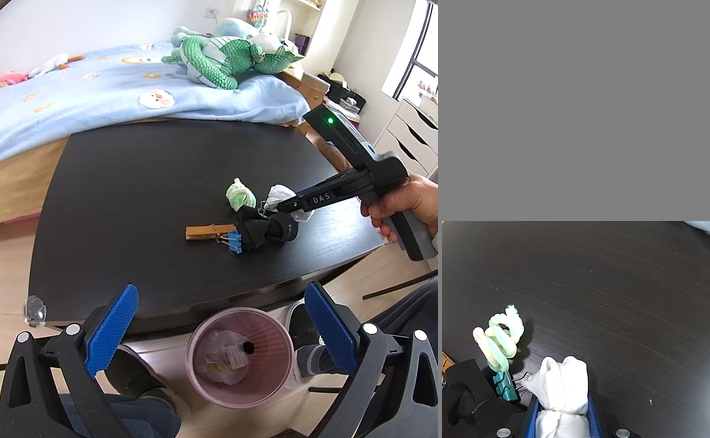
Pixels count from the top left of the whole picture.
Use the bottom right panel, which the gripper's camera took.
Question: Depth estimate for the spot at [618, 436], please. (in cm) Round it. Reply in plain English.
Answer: The spot at [618, 436] is at a depth of 7 cm.

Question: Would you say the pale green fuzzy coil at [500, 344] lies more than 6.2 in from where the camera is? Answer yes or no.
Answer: no

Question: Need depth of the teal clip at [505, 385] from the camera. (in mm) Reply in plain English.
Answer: Measured from the camera, the teal clip at [505, 385] is 127 mm away.

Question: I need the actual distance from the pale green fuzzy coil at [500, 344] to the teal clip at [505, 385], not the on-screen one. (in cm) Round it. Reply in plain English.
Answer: The segment joining the pale green fuzzy coil at [500, 344] and the teal clip at [505, 385] has a length of 3 cm.

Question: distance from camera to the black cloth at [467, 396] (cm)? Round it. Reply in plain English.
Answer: The camera is separated from the black cloth at [467, 396] by 11 cm.

